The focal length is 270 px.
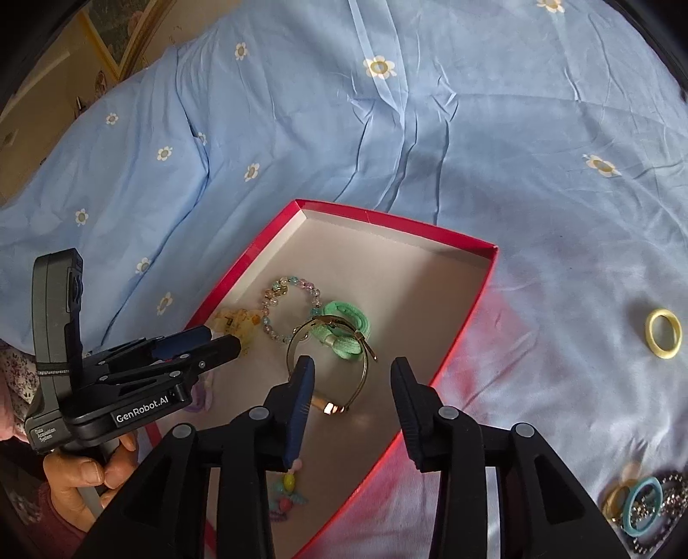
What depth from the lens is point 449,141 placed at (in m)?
0.28

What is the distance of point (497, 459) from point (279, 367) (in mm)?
167

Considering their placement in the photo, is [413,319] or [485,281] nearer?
[485,281]

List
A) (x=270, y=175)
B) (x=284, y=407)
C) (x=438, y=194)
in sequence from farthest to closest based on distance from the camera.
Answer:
(x=270, y=175)
(x=438, y=194)
(x=284, y=407)

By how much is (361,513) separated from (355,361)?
0.334 ft

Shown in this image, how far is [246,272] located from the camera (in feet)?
0.84

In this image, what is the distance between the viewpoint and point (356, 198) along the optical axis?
1.026ft

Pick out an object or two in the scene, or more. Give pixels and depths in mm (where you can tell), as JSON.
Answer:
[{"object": "red box", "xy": [404, 222], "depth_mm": 198}, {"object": "gold watch", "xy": [331, 366], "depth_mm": 180}, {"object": "pastel bead bracelet", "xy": [286, 308]}, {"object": "yellow ring", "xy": [664, 332]}, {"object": "chain", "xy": [645, 508]}, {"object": "green hair tie", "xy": [346, 327]}]

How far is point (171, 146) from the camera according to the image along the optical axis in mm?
530

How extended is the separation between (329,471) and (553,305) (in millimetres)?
183

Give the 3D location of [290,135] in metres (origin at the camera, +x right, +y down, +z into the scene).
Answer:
(-0.111, -0.295, 0.418)

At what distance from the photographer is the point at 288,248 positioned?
26.8 centimetres

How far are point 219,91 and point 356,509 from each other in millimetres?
753

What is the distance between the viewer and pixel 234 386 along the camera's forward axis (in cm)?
19.9

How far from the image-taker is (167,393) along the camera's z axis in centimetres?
10.5

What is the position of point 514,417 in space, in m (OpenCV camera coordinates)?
(0.093, 0.069, 0.117)

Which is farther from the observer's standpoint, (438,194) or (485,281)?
(438,194)

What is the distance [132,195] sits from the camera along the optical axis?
48.9 centimetres
